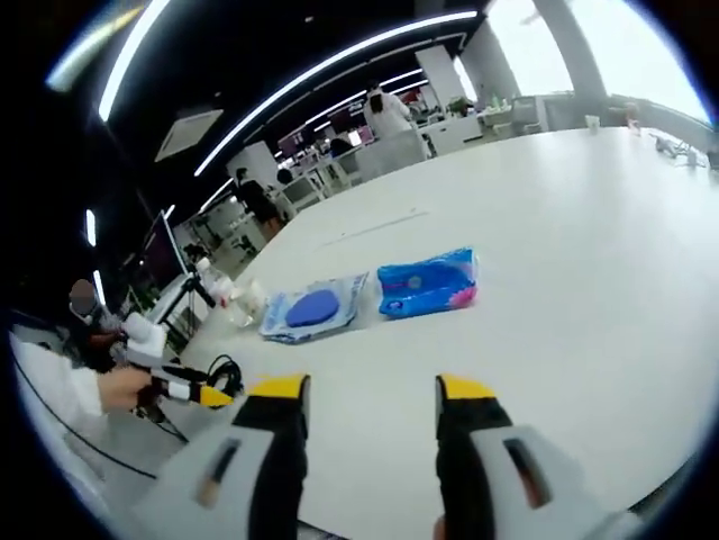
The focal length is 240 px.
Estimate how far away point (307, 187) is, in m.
2.877
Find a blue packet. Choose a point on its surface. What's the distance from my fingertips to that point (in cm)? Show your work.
Where the fingertips would meet: pixel (389, 370), depth: about 12.8 cm
Blue packet: pixel (427, 284), depth: about 30.7 cm
Ahead = object depth - fingertip depth = 30.7 - 12.8 = 17.9 cm
Right of the fingertips: about 6.5 cm
Down from the fingertips: about -4.2 cm
Total distance = sqrt(ahead^2 + right^2 + down^2) = sqrt(17.9^2 + 6.5^2 + (-4.2)^2) = 19.5 cm
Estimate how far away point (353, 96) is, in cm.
412.5
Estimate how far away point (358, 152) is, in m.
1.375
